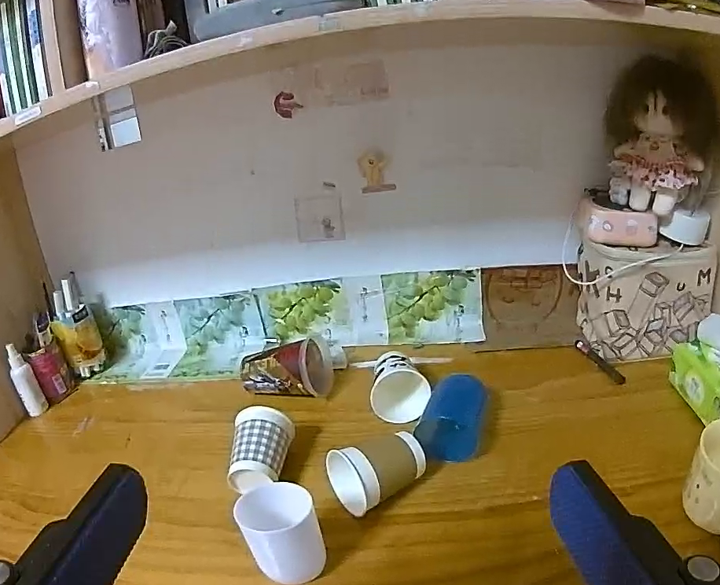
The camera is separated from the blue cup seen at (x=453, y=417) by 483mm.
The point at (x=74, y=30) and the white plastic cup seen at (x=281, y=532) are 520mm apart.
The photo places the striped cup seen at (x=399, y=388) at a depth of 578mm.
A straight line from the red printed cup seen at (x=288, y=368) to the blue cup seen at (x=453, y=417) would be 236mm long.
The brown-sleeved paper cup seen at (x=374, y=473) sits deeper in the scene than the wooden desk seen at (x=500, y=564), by 62mm.
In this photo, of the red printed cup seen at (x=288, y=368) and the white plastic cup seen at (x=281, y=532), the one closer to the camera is the white plastic cup.
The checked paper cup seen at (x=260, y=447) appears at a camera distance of 484mm.
